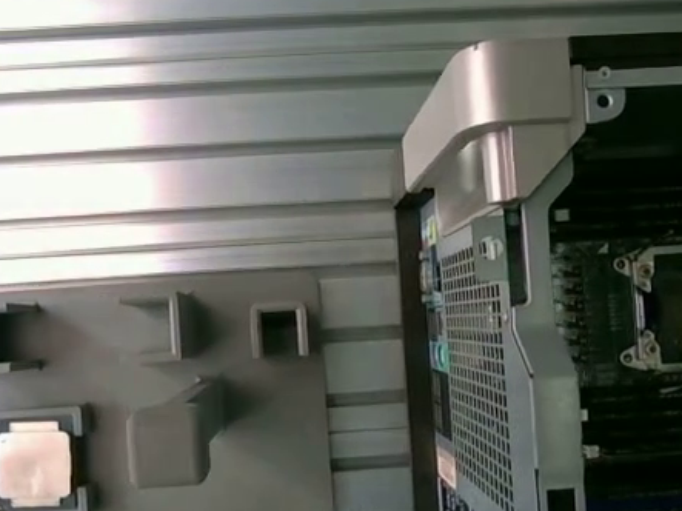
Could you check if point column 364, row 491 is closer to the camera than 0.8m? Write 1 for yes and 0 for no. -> 1
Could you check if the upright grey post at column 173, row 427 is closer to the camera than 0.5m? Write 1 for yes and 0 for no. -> 1
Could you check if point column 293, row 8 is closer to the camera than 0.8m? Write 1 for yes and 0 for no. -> 1
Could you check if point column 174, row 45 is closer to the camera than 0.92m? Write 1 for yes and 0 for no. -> 1
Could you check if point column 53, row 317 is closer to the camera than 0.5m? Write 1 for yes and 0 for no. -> 1
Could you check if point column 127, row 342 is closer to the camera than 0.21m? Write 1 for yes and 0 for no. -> 0
